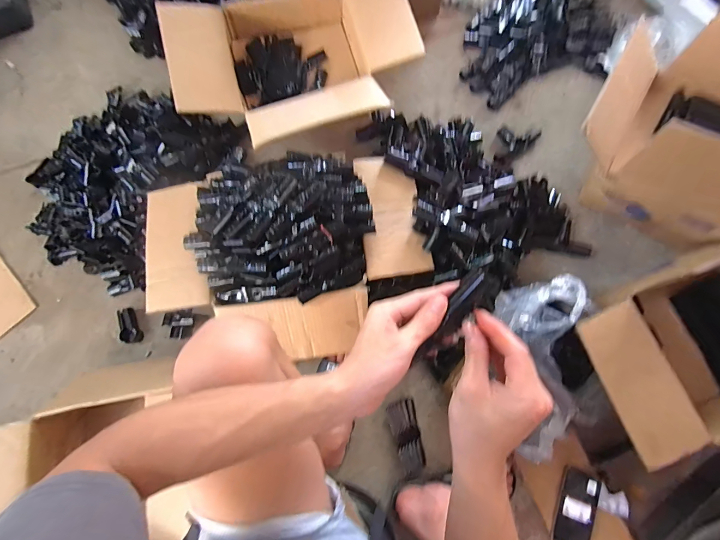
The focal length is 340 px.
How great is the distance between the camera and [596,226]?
33.26 inches

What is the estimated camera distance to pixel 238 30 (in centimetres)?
84.8

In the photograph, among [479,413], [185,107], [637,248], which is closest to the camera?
[479,413]

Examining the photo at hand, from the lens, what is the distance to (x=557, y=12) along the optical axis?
36.57 inches

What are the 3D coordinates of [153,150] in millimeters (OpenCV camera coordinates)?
(-484, -279, 796)

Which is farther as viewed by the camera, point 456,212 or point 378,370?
point 456,212

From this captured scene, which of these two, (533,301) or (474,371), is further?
(533,301)

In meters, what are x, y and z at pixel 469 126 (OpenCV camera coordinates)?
(0.257, -0.337, 0.797)

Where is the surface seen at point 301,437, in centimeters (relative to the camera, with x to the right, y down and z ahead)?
(-5.5, 15.9, 32.4)

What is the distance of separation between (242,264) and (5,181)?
0.825 m

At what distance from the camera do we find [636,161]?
2.641 feet

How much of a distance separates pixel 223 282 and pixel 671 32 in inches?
49.19

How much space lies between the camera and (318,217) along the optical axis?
0.608 metres

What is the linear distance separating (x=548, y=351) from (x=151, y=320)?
852 mm

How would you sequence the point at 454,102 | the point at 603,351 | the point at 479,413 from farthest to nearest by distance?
the point at 454,102
the point at 603,351
the point at 479,413

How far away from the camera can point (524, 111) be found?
37.01 inches

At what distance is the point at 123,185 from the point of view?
0.745 meters

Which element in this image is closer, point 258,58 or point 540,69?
point 258,58

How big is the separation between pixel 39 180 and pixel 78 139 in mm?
147

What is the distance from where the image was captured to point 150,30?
0.928m

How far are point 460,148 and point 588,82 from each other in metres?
0.504

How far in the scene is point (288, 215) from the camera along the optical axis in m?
0.596

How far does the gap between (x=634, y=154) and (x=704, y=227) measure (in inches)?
8.51
